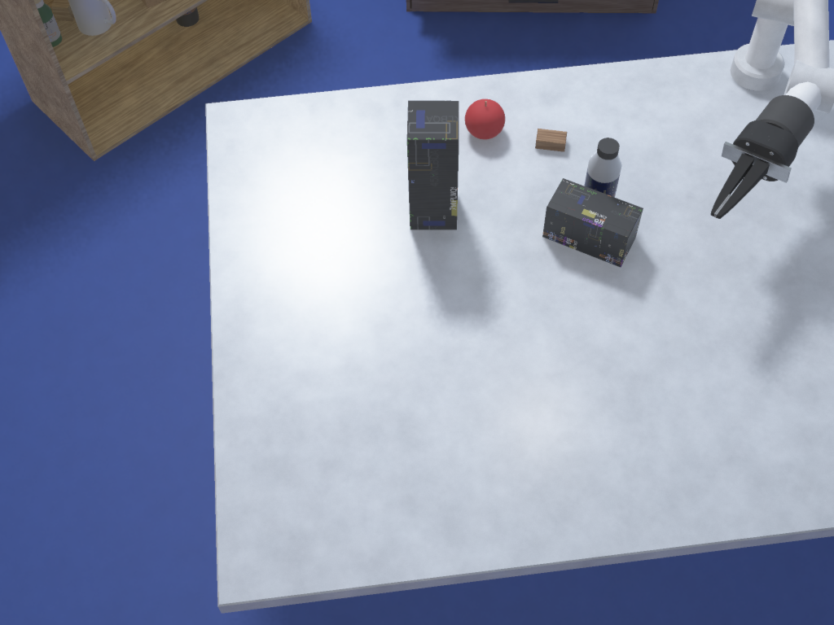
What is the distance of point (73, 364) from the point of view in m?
2.285

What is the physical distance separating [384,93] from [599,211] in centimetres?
43.6

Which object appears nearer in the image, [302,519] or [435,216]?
[302,519]

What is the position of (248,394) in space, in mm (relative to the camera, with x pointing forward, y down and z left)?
(1455, 110, 226)

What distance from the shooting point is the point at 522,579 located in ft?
6.626

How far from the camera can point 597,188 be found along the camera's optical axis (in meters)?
1.555

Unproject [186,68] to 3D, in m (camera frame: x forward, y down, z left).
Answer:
(2.735, -0.616, 0.581)

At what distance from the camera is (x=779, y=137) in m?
1.436

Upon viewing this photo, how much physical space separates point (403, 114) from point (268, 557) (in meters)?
0.748

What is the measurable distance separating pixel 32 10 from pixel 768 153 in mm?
1514

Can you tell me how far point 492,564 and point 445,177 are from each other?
0.527m

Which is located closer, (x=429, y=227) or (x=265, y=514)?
(x=265, y=514)

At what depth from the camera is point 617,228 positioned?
150.5 centimetres

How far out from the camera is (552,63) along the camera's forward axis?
2.739 meters

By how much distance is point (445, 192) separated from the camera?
1523 millimetres

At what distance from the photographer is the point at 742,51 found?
1.737 metres

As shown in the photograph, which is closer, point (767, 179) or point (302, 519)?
point (302, 519)

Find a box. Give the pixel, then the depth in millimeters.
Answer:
(432,164), 1473 millimeters
